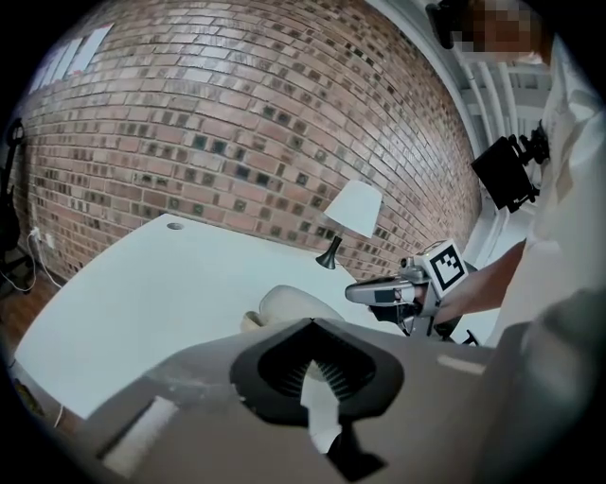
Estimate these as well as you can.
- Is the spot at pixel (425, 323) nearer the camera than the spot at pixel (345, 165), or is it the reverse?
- The spot at pixel (425, 323) is closer to the camera.
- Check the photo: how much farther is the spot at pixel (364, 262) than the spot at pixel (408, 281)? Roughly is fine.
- Depth difference is 659 mm.
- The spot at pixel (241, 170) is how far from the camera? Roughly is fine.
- 458 mm from the camera.
